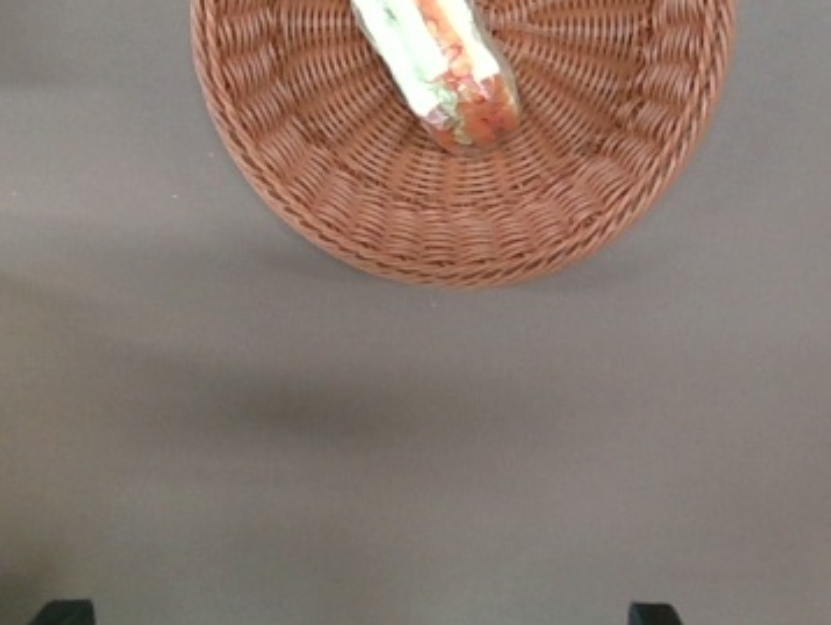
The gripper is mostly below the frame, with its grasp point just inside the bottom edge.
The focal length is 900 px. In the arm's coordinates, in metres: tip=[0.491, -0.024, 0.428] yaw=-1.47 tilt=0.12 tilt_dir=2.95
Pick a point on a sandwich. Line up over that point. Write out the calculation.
Sandwich: pixel (418, 17)
Going straight down, the gripper lands at: (433, 232)
Offset right in the image: about -0.004 m
Offset up in the image: about 0.120 m
Image right, in the arm's axes = (cos(yaw), sin(yaw)) = (cos(-1.47), sin(-1.47)) = (0.101, -0.995)
Image up, in the arm's axes = (-sin(yaw), cos(yaw)) = (0.995, 0.101)
Move = offset right * image right + offset up * image up = -0.004 * (0.101, -0.995) + 0.120 * (0.995, 0.101) = (0.119, 0.016) m
Goal = tip + move = (0.491, -0.024) + (0.119, 0.016) = (0.610, -0.008) m
Length of the move = sqrt(0.119^2 + 0.016^2) = 0.120 m
Lined up to begin with (within 0.02 m)? 0.120 >= 0.02, so no
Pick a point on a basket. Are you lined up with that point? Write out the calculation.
Basket: pixel (616, 108)
Going straight down, the gripper lands at: (433, 232)
Offset right in the image: about 0.110 m
Offset up in the image: about 0.071 m
Image right, in the arm's axes = (cos(yaw), sin(yaw)) = (cos(-1.47), sin(-1.47)) = (0.101, -0.995)
Image up, in the arm's axes = (-sin(yaw), cos(yaw)) = (0.995, 0.101)
Move = offset right * image right + offset up * image up = 0.110 * (0.101, -0.995) + 0.071 * (0.995, 0.101) = (0.082, -0.102) m
Goal = tip + move = (0.491, -0.024) + (0.082, -0.102) = (0.573, -0.126) m
Length of the move = sqrt(0.082^2 + (-0.102)^2) = 0.131 m
Lined up (within 0.02 m)? 0.131 >= 0.02, so no
